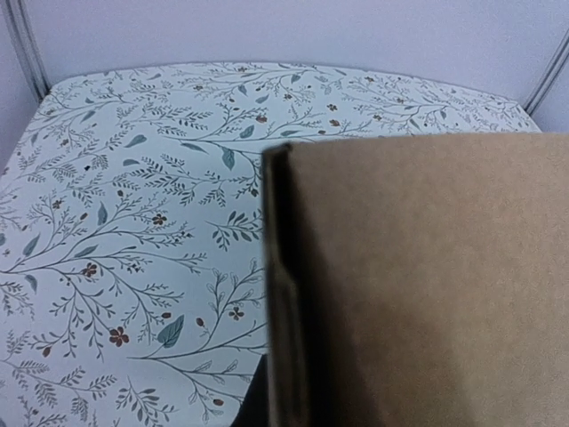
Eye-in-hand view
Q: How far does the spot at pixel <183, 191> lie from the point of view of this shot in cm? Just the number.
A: 32.5
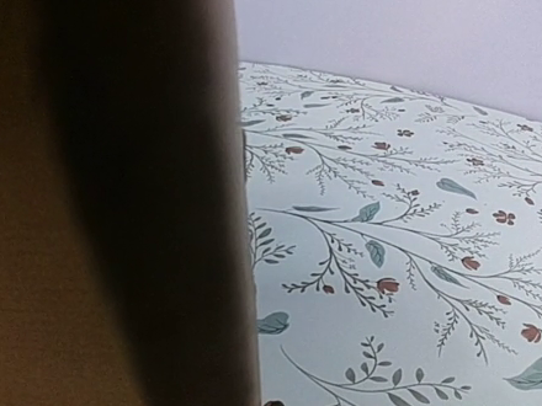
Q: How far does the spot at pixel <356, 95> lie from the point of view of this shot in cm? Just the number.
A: 46.3
